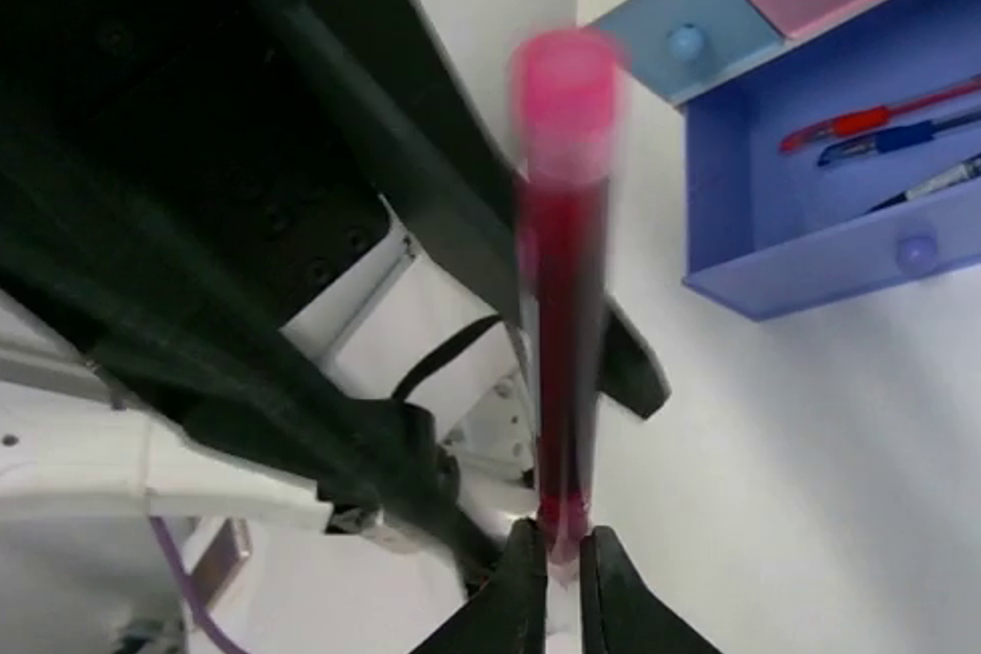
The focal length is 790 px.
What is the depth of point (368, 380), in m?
0.781
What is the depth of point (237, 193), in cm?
14.1
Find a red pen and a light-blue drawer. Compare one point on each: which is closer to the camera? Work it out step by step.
Red pen: at (859, 123), depth ≈ 44.3 cm
Light-blue drawer: at (691, 33), depth ≈ 39.1 cm
Depths: 39.1 < 44.3
Answer: light-blue drawer
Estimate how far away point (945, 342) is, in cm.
39.5
